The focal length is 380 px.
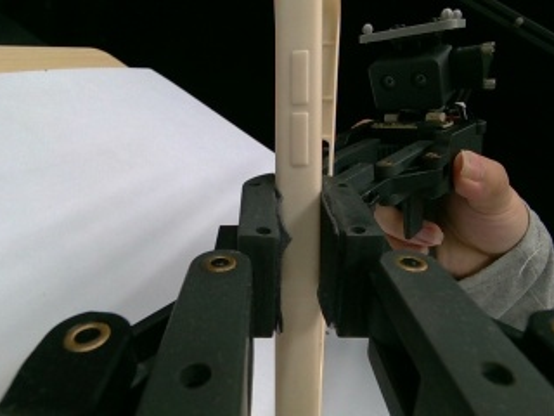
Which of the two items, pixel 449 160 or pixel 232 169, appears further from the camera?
pixel 232 169

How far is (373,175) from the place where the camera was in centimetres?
17.5

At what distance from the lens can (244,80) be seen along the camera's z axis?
3.499 ft

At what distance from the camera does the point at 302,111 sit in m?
0.093

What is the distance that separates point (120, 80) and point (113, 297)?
0.356 m

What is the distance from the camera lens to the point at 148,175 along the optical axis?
37.4 centimetres

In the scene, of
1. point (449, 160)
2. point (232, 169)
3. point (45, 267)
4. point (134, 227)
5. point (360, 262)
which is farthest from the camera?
point (232, 169)

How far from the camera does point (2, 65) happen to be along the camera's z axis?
0.435m

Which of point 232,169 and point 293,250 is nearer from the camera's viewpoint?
point 293,250

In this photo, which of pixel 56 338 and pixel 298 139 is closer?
pixel 56 338

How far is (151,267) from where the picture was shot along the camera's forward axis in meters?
0.289

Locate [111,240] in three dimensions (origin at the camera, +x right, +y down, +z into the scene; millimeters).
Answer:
(-129, 25, 290)

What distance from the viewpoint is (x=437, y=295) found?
2.45 inches

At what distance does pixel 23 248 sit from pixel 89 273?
0.044 metres

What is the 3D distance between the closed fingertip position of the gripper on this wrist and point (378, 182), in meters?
0.072

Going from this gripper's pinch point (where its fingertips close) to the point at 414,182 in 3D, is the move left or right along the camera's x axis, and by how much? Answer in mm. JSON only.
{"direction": "right", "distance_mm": 57}

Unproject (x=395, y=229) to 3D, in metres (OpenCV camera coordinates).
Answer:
(0.075, 0.014, 0.240)

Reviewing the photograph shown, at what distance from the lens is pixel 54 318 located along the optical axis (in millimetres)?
222

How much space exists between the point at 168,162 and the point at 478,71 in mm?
307

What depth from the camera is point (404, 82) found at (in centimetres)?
22.6

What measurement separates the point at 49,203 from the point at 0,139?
83mm

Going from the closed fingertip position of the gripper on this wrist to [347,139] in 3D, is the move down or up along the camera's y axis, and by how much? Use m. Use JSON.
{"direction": "up", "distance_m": 0.045}

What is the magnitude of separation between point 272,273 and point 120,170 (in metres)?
0.319

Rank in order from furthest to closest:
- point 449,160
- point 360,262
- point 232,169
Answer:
point 232,169 → point 449,160 → point 360,262

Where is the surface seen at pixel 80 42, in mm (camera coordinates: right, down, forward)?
(-605, -509, 1141)

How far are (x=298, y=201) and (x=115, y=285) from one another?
210 millimetres

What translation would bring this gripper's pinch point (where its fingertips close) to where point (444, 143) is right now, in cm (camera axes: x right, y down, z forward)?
(8.3, -3.8, 9.4)
